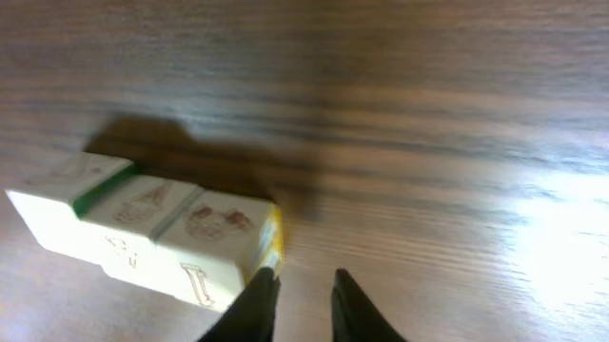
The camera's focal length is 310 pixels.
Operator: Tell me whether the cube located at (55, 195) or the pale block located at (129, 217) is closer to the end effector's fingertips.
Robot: pale block
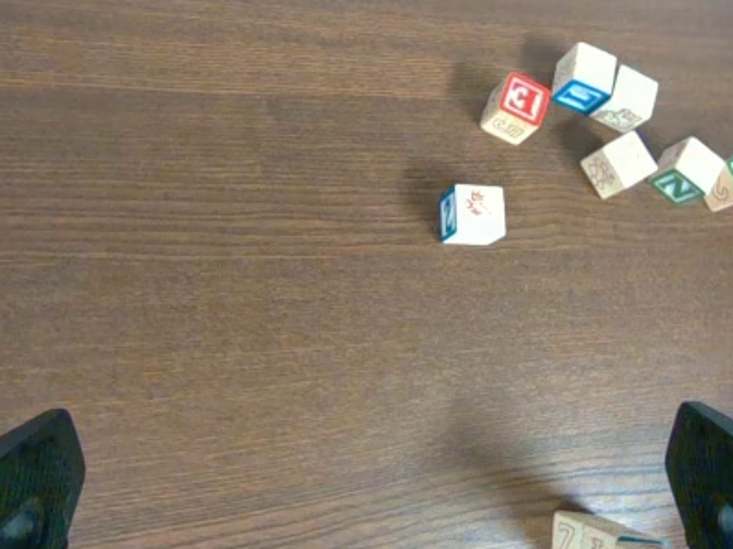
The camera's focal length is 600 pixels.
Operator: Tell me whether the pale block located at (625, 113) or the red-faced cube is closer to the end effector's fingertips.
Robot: red-faced cube
